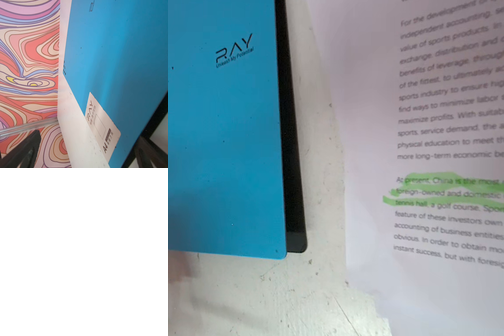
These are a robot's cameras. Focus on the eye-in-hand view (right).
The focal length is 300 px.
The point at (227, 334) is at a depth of twenty-seven centimetres.
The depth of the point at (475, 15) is eighteen centimetres.
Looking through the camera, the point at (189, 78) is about twenty-seven centimetres away.
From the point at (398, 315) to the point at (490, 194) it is eight centimetres.
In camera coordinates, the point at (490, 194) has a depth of seventeen centimetres.
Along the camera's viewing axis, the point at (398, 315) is nineteen centimetres out.
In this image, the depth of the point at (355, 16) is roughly twenty-one centimetres.
